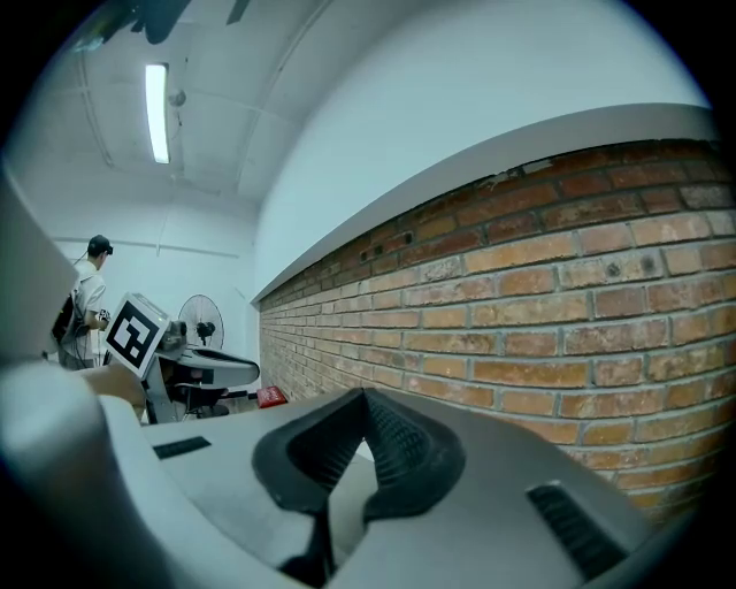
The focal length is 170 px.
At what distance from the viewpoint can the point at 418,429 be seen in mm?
63

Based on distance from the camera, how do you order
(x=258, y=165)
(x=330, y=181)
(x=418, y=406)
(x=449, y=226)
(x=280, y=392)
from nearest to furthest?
(x=418, y=406) < (x=449, y=226) < (x=330, y=181) < (x=280, y=392) < (x=258, y=165)

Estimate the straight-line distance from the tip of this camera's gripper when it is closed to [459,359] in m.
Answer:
0.328

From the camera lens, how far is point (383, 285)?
535mm

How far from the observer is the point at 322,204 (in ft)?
1.960

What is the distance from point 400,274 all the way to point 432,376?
285 mm

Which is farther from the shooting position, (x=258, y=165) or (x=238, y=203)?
(x=238, y=203)

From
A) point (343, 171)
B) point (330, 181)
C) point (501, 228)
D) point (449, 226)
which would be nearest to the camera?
point (501, 228)

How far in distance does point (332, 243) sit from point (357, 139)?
14.95 inches

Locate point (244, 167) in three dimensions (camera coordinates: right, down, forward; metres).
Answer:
(-1.600, -1.667, 1.649)

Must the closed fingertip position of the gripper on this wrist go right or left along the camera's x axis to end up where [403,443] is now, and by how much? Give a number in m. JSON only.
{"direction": "right", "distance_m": 0.024}

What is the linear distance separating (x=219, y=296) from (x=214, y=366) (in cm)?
253.9

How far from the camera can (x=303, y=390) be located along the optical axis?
0.923 meters

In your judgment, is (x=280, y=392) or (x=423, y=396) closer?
(x=423, y=396)

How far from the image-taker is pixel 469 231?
0.350 metres

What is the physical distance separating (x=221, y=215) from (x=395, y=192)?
291.4 cm

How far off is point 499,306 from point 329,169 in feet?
2.418

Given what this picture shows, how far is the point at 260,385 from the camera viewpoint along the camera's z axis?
81.27 inches

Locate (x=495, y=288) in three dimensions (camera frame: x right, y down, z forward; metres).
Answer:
(0.256, -0.017, 0.306)

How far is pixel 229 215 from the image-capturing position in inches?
80.86

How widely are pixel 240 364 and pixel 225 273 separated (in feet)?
8.474

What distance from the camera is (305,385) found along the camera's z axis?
2.962 feet

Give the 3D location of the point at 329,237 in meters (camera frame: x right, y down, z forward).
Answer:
(-0.132, -0.199, 0.564)

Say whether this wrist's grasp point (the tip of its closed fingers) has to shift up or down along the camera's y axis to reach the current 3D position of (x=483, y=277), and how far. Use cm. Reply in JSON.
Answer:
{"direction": "up", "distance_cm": 9.2}

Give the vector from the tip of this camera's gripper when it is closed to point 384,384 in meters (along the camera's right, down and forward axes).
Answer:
(0.056, 0.215, 0.385)

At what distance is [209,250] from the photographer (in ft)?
6.126
